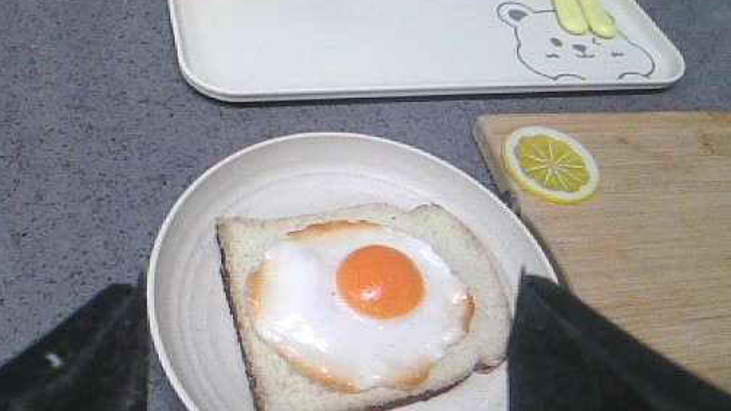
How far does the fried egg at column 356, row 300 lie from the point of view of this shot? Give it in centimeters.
32.7 cm
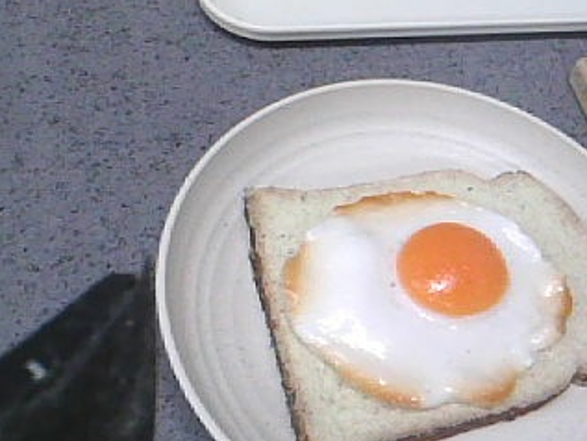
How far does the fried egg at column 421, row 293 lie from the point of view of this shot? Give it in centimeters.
32.7 cm
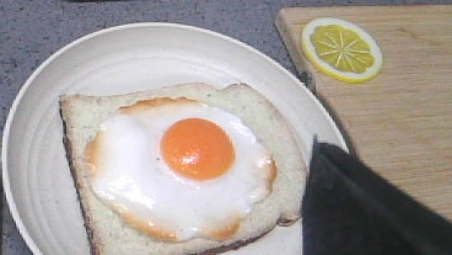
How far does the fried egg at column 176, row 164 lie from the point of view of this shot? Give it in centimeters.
32.8 cm
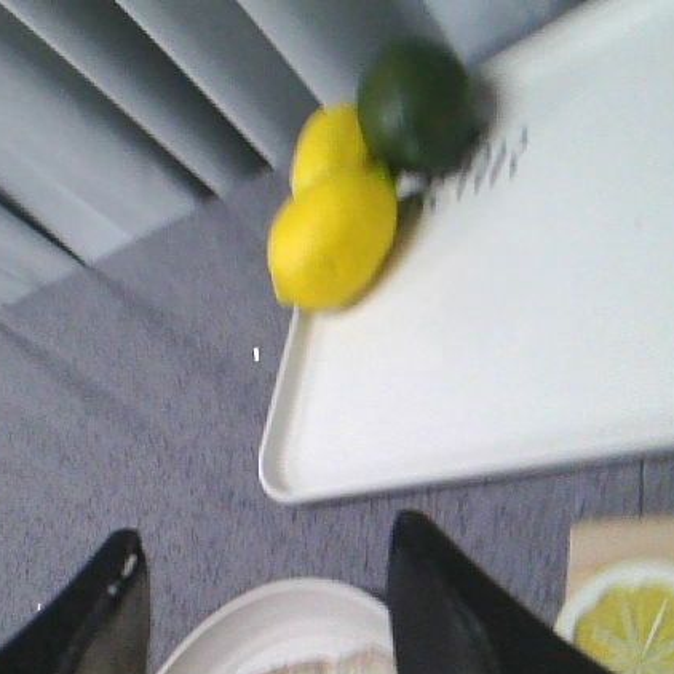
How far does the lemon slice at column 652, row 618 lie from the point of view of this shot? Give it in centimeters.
24.6 cm
